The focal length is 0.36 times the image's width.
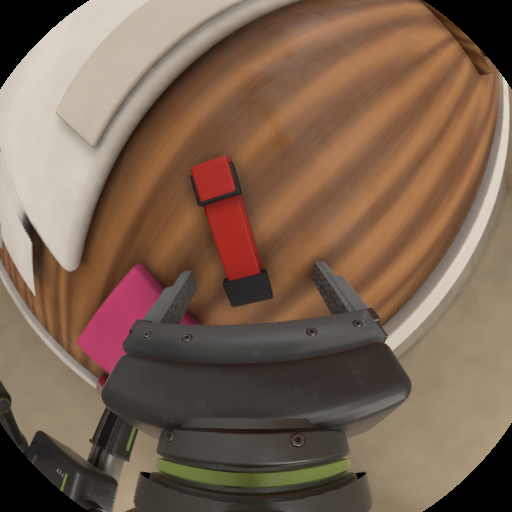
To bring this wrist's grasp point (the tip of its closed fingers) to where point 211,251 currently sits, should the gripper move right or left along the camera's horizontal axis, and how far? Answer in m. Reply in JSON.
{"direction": "left", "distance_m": 0.036}

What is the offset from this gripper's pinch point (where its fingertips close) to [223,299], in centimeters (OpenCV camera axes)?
(-2.9, 2.4, 0.9)

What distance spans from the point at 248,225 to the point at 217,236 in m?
0.026

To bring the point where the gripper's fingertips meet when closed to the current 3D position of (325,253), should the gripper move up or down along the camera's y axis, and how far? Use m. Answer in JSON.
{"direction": "up", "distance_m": 0.021}

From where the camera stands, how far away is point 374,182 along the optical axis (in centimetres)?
13.2

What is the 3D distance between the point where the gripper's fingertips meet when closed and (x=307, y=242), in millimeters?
56

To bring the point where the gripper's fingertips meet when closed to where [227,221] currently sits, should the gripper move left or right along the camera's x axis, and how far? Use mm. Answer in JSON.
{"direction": "left", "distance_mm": 19}

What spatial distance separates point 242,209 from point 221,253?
3.8cm

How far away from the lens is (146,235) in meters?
0.147

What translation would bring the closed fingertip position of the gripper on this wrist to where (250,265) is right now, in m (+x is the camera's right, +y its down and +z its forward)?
(-0.002, -0.011, -0.017)

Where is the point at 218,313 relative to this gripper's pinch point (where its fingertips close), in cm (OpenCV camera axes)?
(-3.6, 4.0, 1.6)

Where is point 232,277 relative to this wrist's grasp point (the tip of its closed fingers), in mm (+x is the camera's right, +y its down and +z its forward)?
(-17, -1, -14)

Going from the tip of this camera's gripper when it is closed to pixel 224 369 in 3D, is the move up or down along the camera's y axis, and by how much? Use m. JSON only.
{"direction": "down", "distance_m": 0.019}

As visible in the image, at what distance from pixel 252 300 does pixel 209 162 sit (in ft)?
0.376

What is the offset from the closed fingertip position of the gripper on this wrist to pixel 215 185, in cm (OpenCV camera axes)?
(-2.6, -6.8, -4.1)

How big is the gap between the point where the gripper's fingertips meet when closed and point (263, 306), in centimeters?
3.5

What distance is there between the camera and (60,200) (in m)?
0.099

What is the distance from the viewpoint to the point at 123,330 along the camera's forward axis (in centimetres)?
16.9

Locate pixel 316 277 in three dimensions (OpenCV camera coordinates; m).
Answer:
(0.052, 0.019, 0.152)

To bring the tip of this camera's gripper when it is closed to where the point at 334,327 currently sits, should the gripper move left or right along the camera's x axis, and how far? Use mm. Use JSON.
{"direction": "right", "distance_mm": 34}
